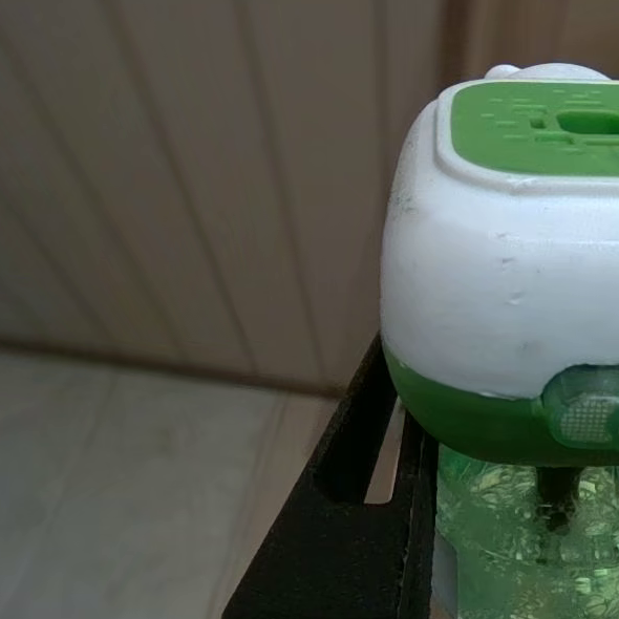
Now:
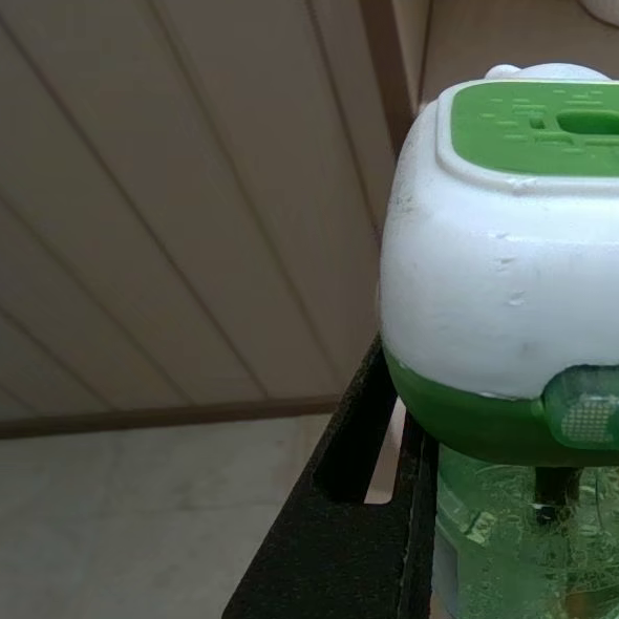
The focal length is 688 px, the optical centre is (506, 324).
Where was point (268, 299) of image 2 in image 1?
[281, 300]
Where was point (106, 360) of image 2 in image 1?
[123, 312]
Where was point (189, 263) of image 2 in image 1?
[222, 260]
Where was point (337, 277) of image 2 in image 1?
[345, 298]
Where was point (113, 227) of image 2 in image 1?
[167, 220]
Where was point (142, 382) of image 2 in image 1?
[148, 336]
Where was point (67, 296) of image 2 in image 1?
[107, 258]
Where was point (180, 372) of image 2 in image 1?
[185, 336]
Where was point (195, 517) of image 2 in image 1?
[170, 463]
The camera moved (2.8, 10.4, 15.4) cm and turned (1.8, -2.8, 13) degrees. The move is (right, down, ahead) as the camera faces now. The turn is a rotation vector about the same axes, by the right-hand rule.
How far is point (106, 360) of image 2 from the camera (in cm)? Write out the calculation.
Same point in image 1: (123, 312)
Lens distortion: small
With the camera's turn undone = (123, 312) rotated by (-1.8, 2.8, -13) degrees = (174, 414)
Shift in x = 174 - 106 = 68 px
Pixels from centre = 174 - 506 = -332 px
Depth = (focal length · move right - pixels from centre · move ahead) / shift = (688 · 2.8 - (-332) · 15.4) / 68 = (1926.4 - (-5112.8)) / 68 = 7039.2 / 68 = 103.5 cm
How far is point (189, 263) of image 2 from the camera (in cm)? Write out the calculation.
Same point in image 1: (222, 260)
Lens distortion: small
With the camera's turn undone = (222, 260) rotated by (-1.8, 2.8, -13) degrees = (256, 343)
Shift in y = 343 - 263 = 80 px
Pixels from centre = 343 - 324 = 19 px
Depth = (focal length · move down - pixels from centre · move ahead) / shift = (688 · 10.4 - 19 · 15.4) / 80 = (7155.2 - 292.6) / 80 = 6862.6 / 80 = 85.8 cm
